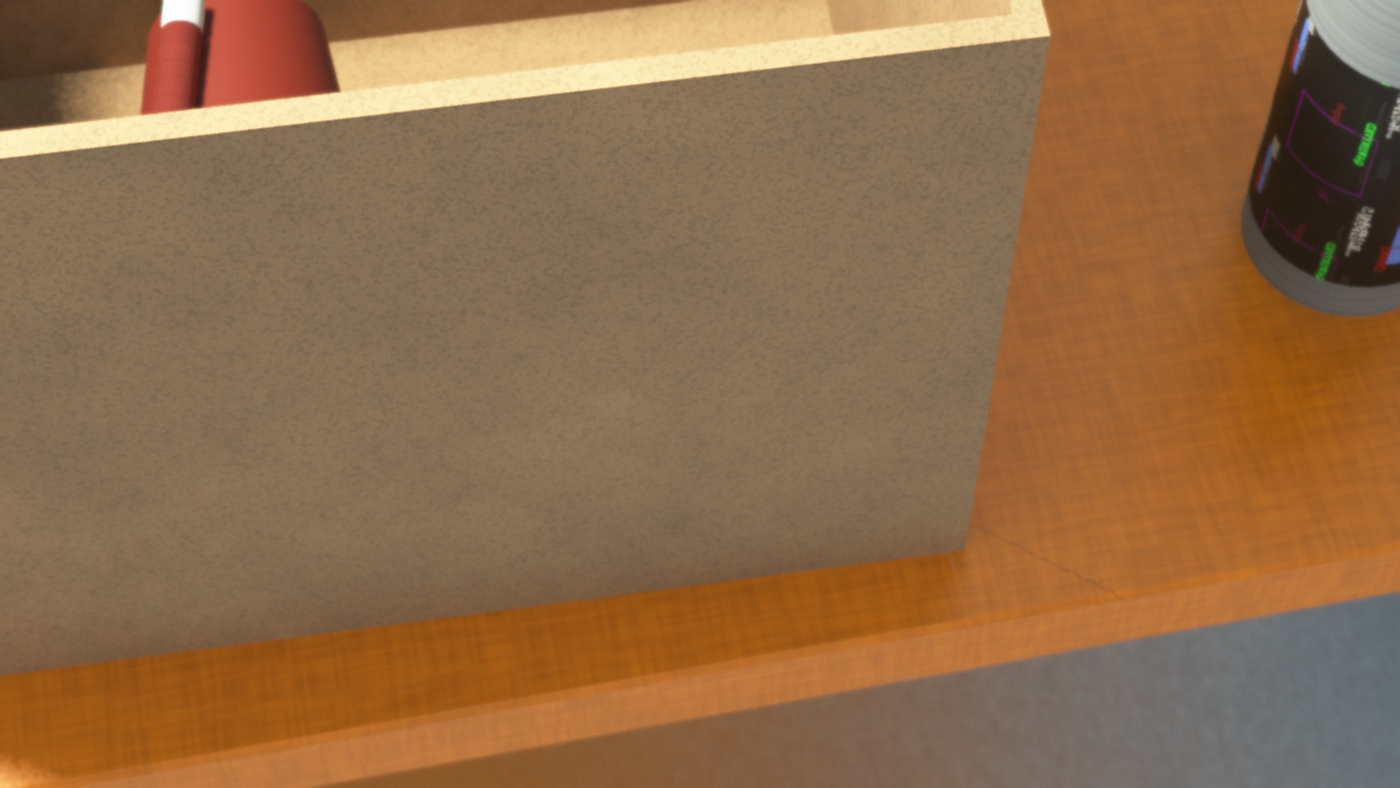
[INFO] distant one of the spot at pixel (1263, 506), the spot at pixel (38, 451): the spot at pixel (1263, 506)
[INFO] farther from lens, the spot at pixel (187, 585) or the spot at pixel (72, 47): the spot at pixel (72, 47)
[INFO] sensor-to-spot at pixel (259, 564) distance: 69 centimeters
